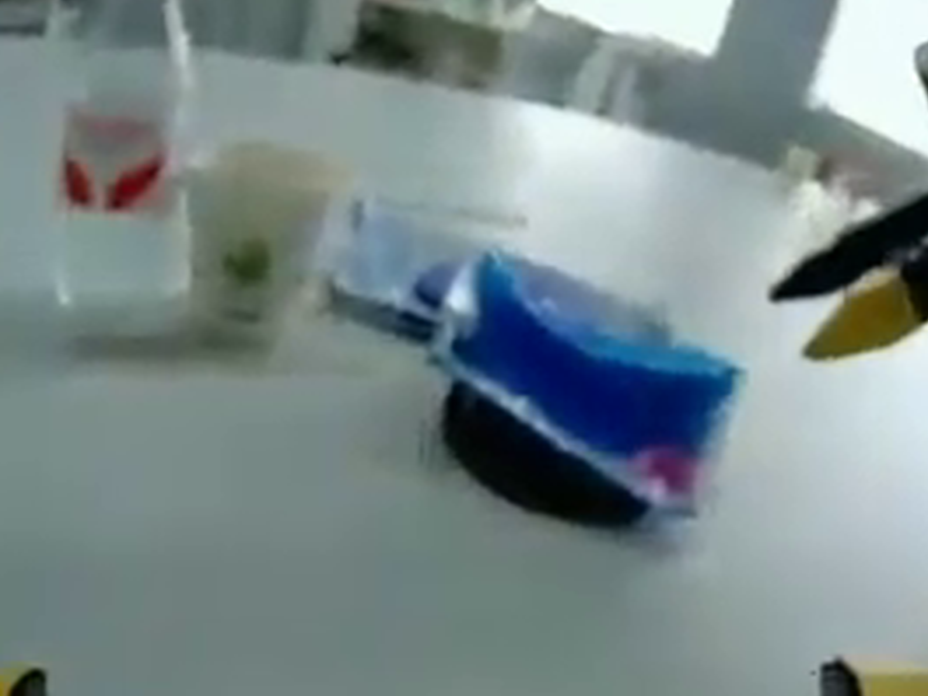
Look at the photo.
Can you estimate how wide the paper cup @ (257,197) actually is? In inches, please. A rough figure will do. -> ~2 in.
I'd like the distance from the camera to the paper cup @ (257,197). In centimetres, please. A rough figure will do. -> ~31 cm.
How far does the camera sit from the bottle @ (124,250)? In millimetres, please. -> ~302 mm.
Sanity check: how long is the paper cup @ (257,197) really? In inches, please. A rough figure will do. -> ~4 in.
